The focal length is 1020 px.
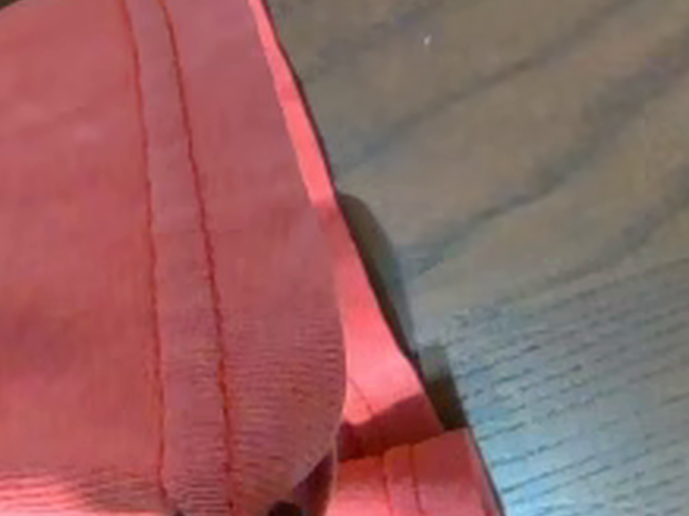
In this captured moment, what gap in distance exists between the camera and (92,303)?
18.5 centimetres

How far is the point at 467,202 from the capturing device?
210 millimetres

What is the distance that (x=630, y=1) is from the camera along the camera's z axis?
19.8cm

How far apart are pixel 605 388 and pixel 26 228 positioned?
0.126 meters

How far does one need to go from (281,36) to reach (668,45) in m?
0.074

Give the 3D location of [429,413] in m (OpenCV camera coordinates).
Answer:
(0.017, 0.033, 0.224)

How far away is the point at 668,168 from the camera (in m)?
0.211

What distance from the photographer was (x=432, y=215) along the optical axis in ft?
0.691

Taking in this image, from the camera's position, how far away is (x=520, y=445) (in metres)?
0.231

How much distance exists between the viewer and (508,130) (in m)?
0.205

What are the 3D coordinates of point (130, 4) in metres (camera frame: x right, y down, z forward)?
(-0.038, -0.045, 0.178)

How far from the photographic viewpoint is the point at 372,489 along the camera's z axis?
21.8cm

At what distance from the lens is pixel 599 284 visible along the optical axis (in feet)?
0.718

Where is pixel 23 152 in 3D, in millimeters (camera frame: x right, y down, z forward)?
(-61, -20, 187)

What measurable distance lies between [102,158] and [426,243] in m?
0.069
